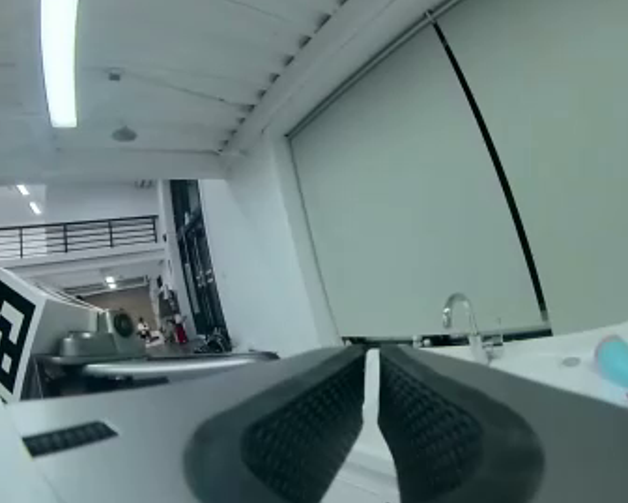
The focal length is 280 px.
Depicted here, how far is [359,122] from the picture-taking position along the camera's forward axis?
80.37 inches

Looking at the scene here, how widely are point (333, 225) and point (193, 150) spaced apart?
210.0cm

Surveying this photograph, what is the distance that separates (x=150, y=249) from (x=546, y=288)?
8.577m

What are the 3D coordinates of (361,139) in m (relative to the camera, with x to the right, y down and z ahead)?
(0.359, -0.875, 2.065)

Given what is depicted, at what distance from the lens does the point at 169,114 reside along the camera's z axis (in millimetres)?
2461

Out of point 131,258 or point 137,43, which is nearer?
point 137,43

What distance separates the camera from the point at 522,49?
1.019 meters

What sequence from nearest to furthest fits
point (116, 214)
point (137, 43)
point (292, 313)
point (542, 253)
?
1. point (542, 253)
2. point (137, 43)
3. point (292, 313)
4. point (116, 214)

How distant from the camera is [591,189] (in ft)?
3.099

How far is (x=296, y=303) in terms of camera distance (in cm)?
285.9

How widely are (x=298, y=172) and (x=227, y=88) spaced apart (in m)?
1.056

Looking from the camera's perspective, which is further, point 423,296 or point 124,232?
point 124,232

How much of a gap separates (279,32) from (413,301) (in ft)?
7.426

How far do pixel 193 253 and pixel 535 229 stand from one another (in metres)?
6.805

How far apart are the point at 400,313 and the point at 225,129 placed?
2.648 m

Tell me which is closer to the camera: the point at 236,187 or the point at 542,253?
the point at 542,253

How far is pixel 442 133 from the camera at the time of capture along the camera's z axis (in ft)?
5.032

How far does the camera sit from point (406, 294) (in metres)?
2.009

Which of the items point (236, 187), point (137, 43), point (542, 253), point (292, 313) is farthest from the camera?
point (236, 187)

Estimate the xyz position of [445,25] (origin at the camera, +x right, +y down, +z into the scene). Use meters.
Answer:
(0.800, -1.435, 1.314)

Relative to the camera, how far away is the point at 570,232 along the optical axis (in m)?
1.065

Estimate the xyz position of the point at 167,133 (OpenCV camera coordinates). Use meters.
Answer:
(-1.614, -1.202, 2.768)

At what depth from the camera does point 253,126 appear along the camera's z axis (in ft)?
9.062
